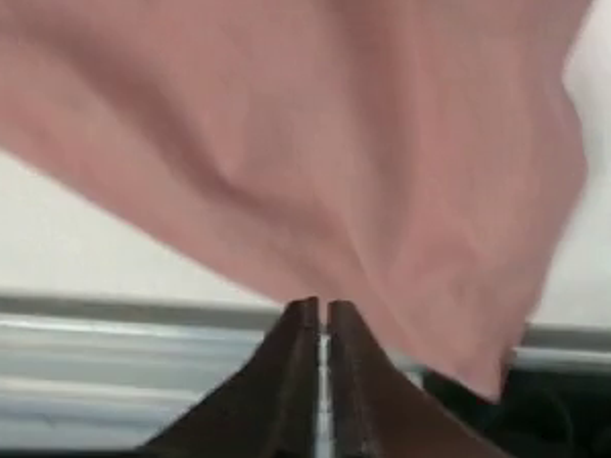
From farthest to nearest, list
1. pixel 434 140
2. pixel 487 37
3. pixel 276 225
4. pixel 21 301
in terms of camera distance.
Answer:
1. pixel 21 301
2. pixel 276 225
3. pixel 434 140
4. pixel 487 37

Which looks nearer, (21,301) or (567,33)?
(567,33)

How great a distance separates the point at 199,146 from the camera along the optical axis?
10.69 inches

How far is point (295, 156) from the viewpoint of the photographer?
26.8 cm

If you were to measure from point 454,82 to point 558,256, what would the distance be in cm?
8.0

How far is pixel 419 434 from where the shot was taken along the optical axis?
0.284ft

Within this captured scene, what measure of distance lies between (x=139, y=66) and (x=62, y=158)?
0.053 metres

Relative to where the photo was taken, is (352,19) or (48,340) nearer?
(352,19)

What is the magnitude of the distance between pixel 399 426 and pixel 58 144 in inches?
8.77

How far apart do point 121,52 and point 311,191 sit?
0.077m

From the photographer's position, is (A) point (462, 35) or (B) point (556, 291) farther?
(B) point (556, 291)

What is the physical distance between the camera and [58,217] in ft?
1.007

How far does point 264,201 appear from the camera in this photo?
0.921 ft

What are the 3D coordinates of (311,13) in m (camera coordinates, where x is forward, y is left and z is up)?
(0.239, -0.002, 0.064)

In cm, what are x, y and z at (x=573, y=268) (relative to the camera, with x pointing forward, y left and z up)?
(28.7, -9.7, -1.4)

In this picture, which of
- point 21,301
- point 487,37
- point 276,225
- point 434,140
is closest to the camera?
point 487,37

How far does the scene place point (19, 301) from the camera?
1.101 feet

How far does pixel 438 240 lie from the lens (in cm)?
27.7

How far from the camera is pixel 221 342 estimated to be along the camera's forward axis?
0.331m

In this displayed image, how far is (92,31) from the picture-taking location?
247 mm

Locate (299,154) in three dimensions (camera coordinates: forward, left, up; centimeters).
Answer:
(26.7, 0.2, 2.5)

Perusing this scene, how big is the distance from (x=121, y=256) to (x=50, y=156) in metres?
0.049

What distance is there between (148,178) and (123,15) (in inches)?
2.44
